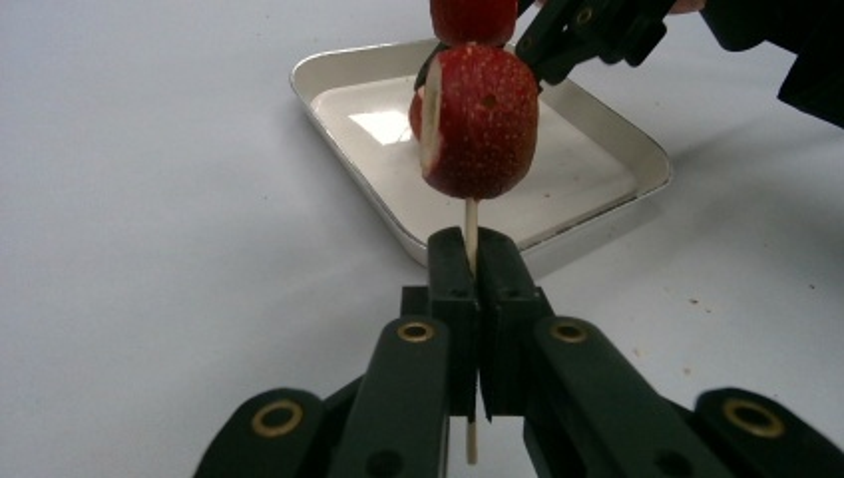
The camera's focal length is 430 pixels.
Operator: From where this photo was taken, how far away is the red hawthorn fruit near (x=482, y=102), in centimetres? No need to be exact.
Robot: 8 cm
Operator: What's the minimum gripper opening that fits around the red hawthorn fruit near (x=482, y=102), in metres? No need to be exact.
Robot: 0.02 m
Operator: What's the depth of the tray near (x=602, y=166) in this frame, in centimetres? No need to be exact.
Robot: 22 cm
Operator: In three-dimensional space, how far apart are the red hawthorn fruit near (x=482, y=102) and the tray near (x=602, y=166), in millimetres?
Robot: 169 mm
